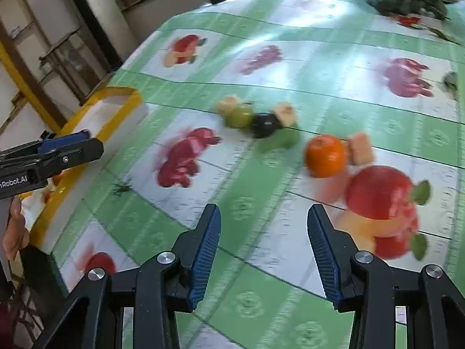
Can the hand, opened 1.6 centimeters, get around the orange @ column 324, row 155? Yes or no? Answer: No
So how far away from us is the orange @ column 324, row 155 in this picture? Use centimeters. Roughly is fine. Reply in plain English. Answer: It's 19 centimeters away.
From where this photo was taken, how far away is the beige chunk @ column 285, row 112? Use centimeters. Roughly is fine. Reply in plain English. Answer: Somewhere near 24 centimeters.
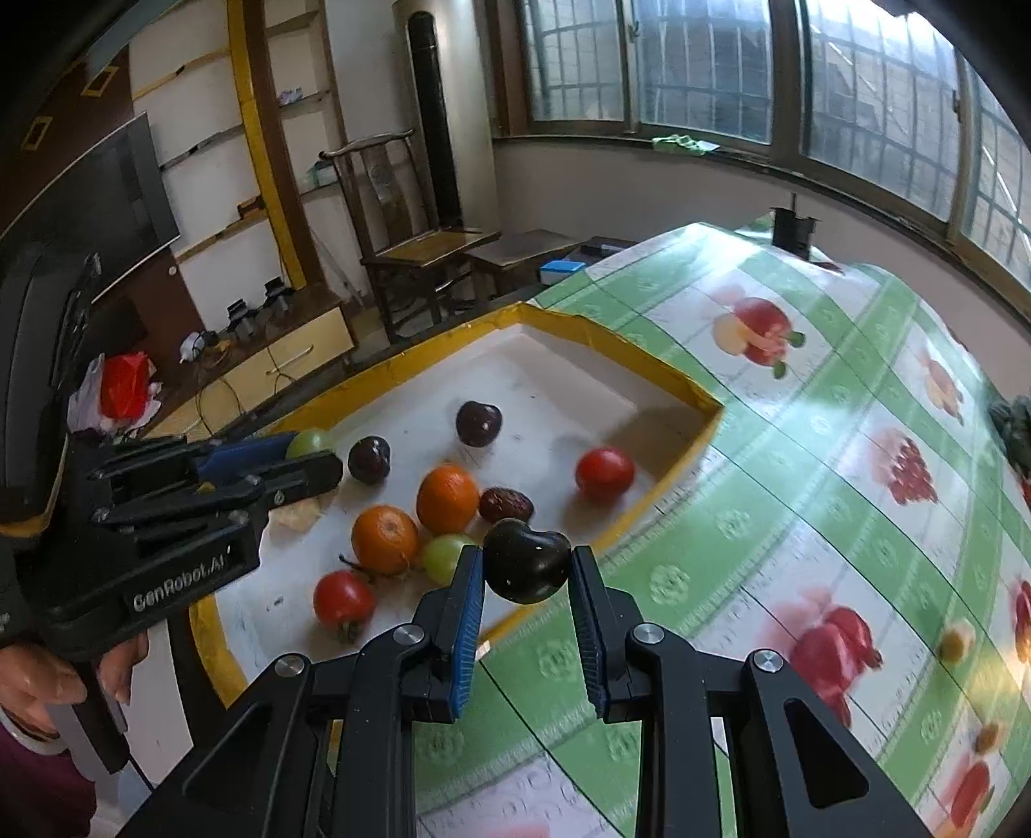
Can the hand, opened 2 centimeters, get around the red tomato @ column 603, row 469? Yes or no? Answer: No
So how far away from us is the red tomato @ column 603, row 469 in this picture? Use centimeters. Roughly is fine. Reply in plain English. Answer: It's 21 centimeters away.
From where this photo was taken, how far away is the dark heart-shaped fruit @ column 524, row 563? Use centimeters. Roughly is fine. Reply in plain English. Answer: Somewhere near 11 centimeters.
